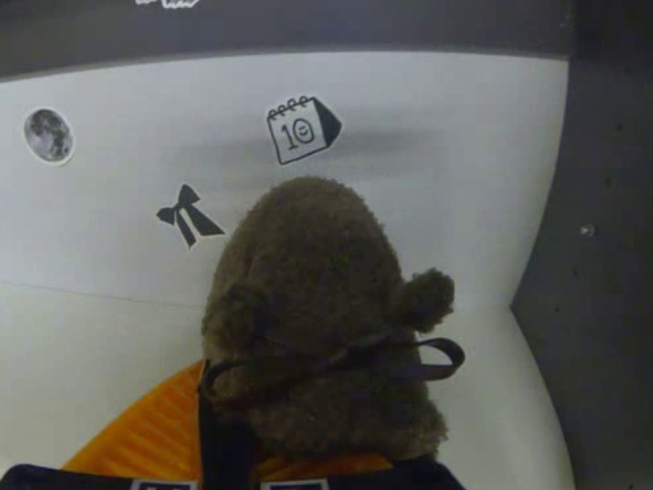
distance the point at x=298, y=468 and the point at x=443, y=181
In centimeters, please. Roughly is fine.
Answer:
20 cm
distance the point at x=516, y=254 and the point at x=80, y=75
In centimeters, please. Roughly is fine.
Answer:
32 cm
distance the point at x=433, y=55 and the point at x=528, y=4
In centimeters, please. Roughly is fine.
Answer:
7 cm
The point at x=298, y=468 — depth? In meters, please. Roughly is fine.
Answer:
0.09 m
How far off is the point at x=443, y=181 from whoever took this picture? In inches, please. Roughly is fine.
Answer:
10 in
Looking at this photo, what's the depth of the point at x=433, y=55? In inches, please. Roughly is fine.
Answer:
8 in
